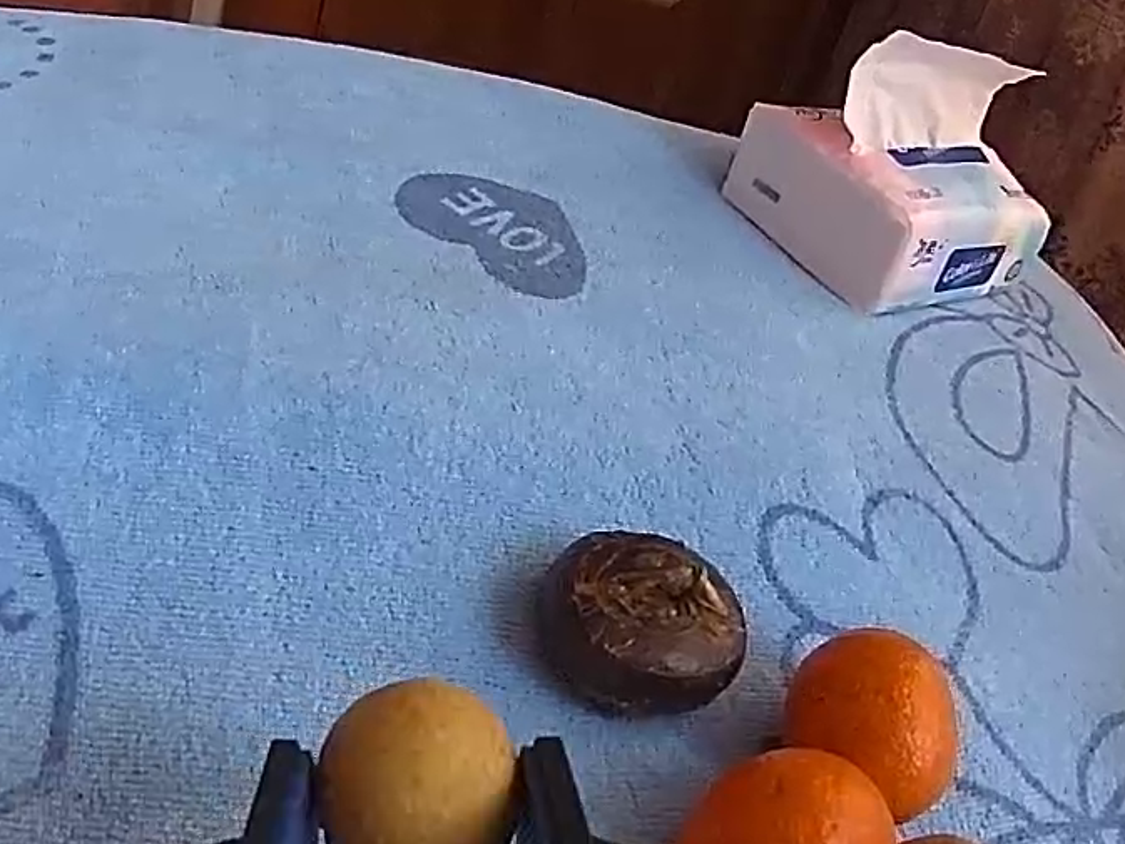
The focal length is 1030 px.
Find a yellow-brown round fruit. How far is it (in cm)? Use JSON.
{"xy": [420, 796], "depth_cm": 10.9}
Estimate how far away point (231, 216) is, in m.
0.299
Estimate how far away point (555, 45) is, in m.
1.253
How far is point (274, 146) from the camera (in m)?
0.339
